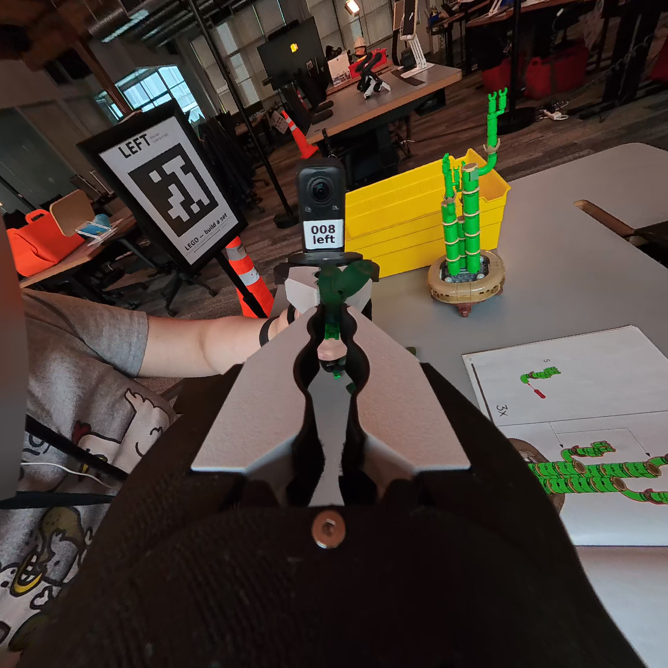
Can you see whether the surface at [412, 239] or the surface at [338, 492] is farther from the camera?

the surface at [412, 239]

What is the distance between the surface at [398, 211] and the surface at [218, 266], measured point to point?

252.9 centimeters

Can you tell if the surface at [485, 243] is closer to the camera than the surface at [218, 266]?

yep

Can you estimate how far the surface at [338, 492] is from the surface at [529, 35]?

427.3 centimeters

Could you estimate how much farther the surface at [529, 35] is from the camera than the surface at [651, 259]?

231.9 centimeters

